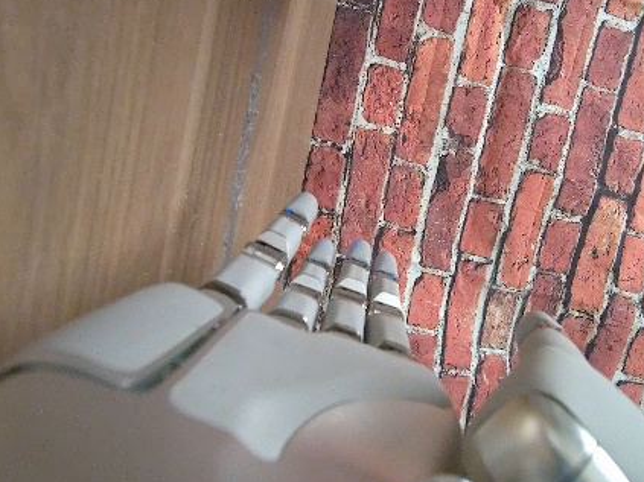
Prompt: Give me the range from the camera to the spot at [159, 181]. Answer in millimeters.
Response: 187 mm.

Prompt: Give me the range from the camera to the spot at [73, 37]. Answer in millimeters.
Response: 126 mm.

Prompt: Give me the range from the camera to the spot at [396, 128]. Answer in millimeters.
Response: 539 mm.

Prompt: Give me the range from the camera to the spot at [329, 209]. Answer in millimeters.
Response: 559 mm.

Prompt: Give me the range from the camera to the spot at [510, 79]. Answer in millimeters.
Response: 507 mm.

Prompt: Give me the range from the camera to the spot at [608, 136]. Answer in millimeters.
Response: 490 mm.

